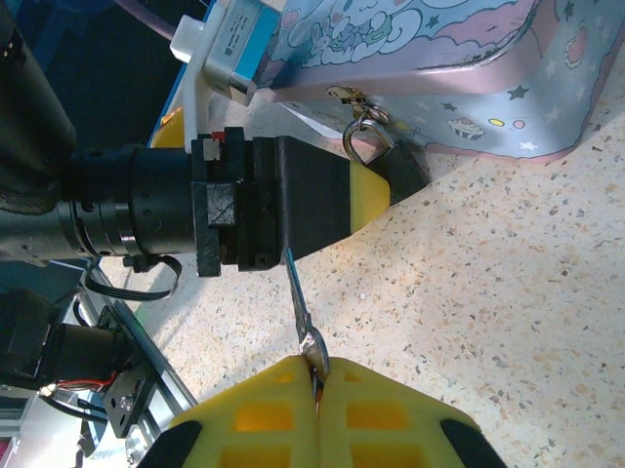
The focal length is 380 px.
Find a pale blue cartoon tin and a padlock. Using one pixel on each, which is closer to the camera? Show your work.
Pale blue cartoon tin: pixel (439, 68), depth ≈ 13.3 cm
Padlock: pixel (402, 169), depth ≈ 20.7 cm
Comparison: 13.3 < 20.7
Answer: pale blue cartoon tin
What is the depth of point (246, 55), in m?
0.181
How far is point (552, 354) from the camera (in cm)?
14.4
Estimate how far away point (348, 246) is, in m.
0.239
